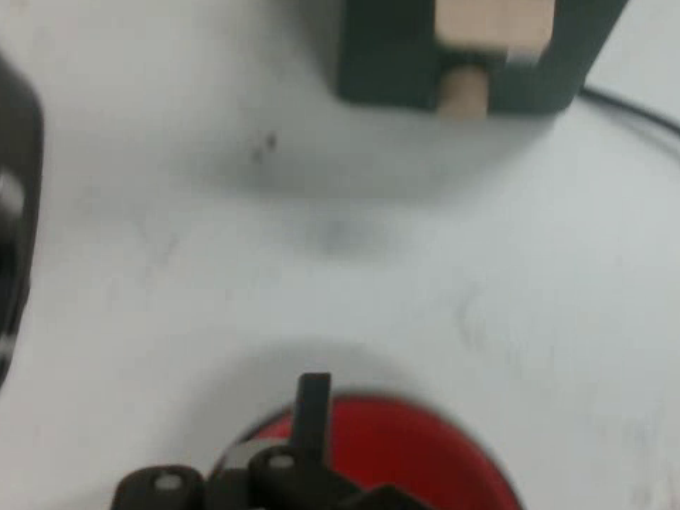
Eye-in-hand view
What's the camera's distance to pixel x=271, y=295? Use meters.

0.482 meters

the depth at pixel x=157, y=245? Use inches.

19.2 inches

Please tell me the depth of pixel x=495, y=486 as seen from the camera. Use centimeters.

42.4 centimeters

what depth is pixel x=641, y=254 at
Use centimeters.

49.3 centimeters

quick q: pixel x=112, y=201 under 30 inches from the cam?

Yes

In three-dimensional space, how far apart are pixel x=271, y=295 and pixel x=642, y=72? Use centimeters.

26.6 centimeters

